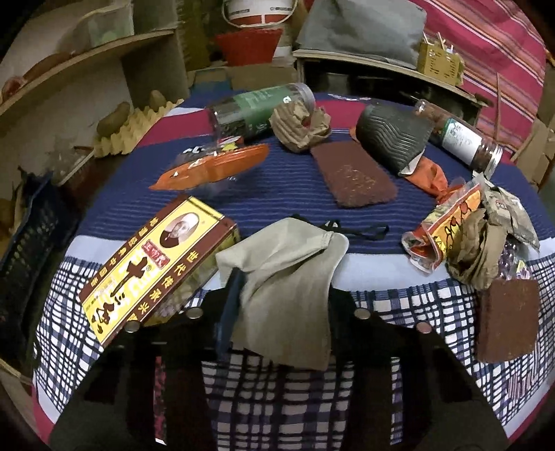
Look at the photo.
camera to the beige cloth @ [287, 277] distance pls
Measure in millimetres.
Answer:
111 mm
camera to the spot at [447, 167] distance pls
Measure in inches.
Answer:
8.0 in
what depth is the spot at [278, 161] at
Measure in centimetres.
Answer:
21.0 cm
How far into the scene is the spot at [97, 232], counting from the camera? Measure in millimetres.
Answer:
152 mm
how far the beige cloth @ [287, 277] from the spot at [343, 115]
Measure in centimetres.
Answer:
26.0 cm
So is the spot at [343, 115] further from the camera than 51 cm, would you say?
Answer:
No
